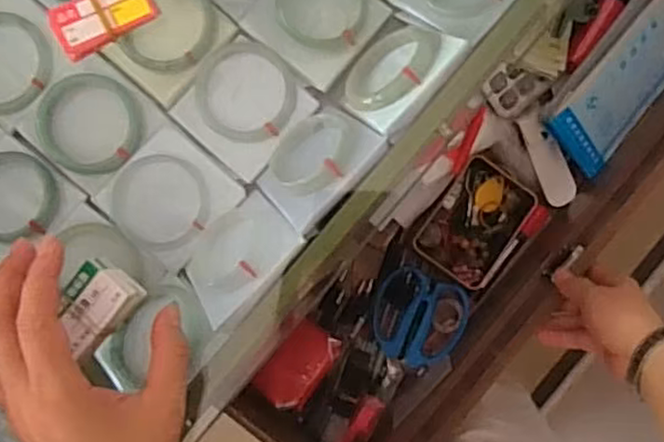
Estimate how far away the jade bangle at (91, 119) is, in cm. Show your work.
Edge pixels: (35, 125), (147, 125)
Physical size ≈ 7.7 cm
Size in pixels = 147 - 35 = 112 px
Focal length ≈ 680 px
Distance from the camera = focal length * physical size / size in pixels = 680 * 7.7 / 112 = 46.8 cm
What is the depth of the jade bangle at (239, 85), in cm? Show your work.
Edge pixels: (194, 91), (298, 91)
Physical size ≈ 7.2 cm
Size in pixels = 298 - 194 = 104 px
Distance from the camera = focal length * physical size / size in pixels = 680 * 7.2 / 104 = 47.1 cm
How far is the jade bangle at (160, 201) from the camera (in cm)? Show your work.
Edge pixels: (109, 201), (211, 201)
Physical size ≈ 6.9 cm
Size in pixels = 211 - 109 = 102 px
Distance from the camera = focal length * physical size / size in pixels = 680 * 6.9 / 102 = 46.0 cm
